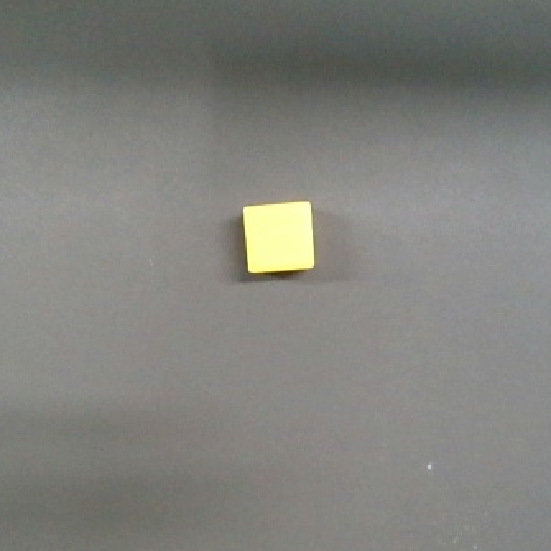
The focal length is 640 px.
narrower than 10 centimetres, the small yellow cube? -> yes
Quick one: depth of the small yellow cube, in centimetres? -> about 47.8 centimetres
